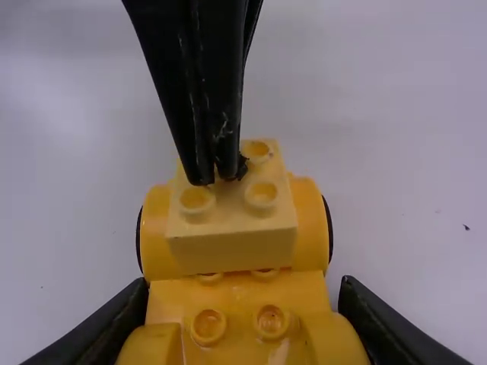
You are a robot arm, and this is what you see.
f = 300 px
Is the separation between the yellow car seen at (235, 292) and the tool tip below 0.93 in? yep
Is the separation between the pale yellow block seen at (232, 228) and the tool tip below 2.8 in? yep
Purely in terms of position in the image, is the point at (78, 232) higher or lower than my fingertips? higher
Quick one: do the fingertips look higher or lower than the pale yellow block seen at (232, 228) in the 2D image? lower
